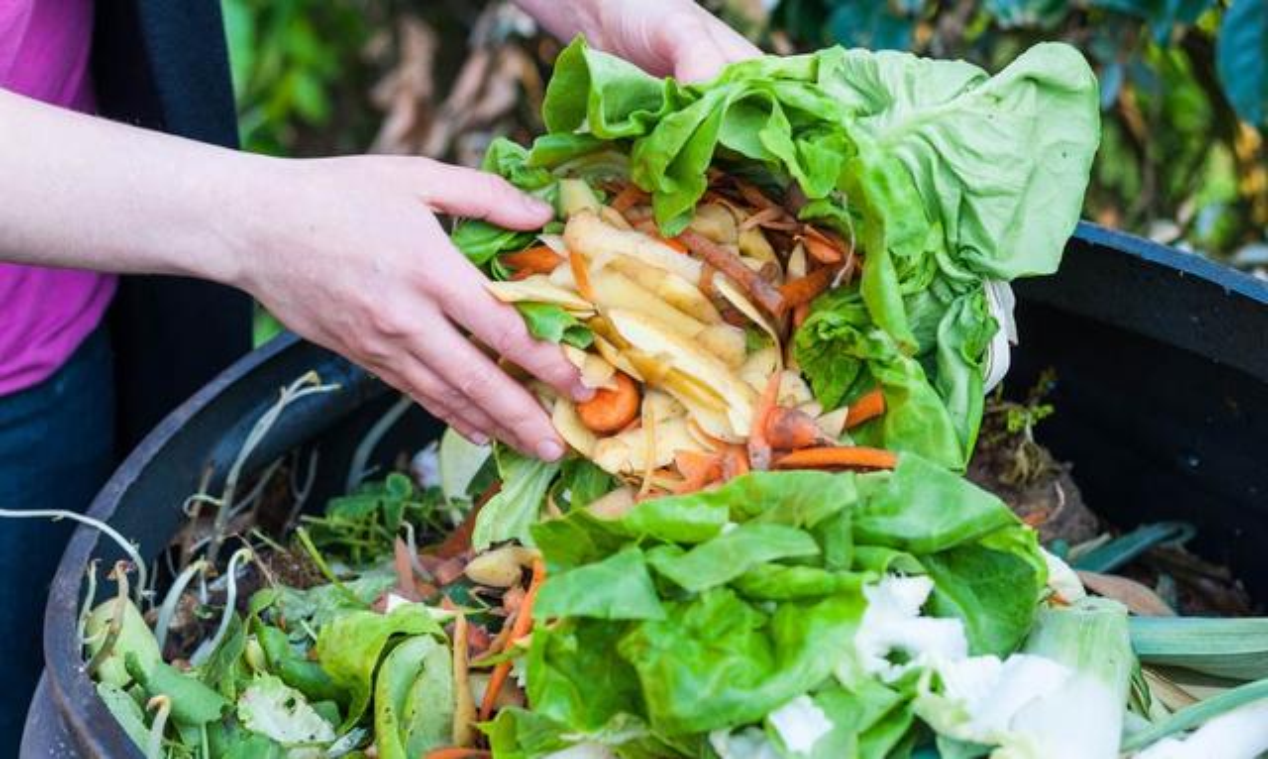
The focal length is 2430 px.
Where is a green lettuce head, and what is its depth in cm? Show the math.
Pixel: (868, 183)
Endpoints: (547, 106), (1058, 260)
Apparent size = √((1058 − 547)² + (260 − 106)²) = 534 px
True size ≈ 23.0 cm
Depth = focal length × true size / apparent size = 2430 × 23.0 / 534 = 104.7 cm
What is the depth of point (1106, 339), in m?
1.263
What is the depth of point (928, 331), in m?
1.070
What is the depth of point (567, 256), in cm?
105.9
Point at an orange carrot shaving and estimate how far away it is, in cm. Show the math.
Pixel: (516, 635)
Endpoints: (482, 720), (543, 563)
Apparent size = √((543 − 482)² + (720 − 563)²) = 168 px
True size ≈ 7.2 cm
Depth = focal length × true size / apparent size = 2430 × 7.2 / 168 = 104.1 cm
